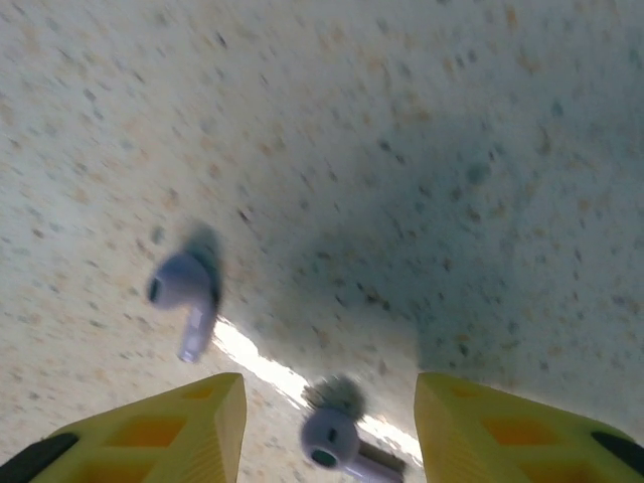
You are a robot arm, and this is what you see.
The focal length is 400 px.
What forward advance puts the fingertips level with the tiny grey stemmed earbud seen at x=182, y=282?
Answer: 0.7 in
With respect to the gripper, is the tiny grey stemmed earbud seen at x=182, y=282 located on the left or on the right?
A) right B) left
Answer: B) left
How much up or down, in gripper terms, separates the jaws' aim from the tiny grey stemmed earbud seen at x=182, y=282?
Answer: 0.8 in up
